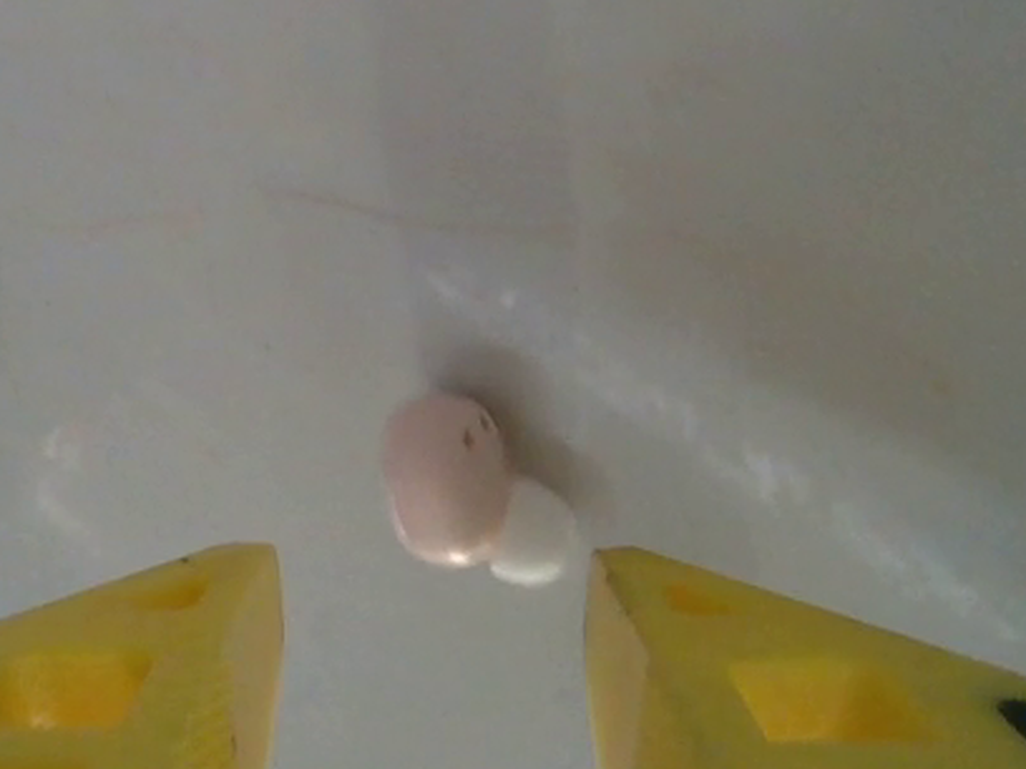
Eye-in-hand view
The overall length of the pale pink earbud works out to 0.03 meters.
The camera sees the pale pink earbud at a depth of 0.12 meters.
